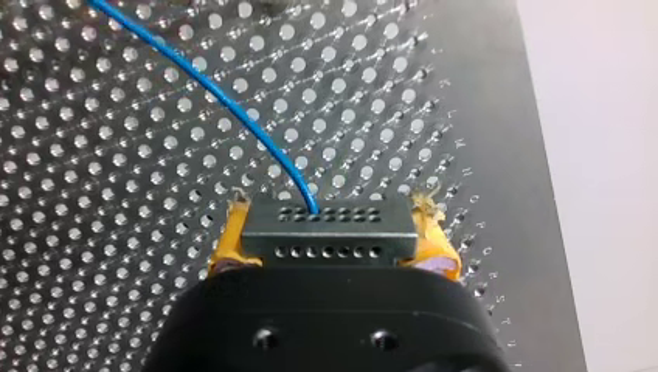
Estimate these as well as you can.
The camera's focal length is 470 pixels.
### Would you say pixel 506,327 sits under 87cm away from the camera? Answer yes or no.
yes

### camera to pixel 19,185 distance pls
around 33.8cm

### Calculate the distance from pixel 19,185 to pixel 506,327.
around 38.7cm

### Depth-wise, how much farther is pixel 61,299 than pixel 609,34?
around 6.1cm

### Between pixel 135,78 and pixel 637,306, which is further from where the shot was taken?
pixel 637,306

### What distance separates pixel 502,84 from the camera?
around 31.1cm

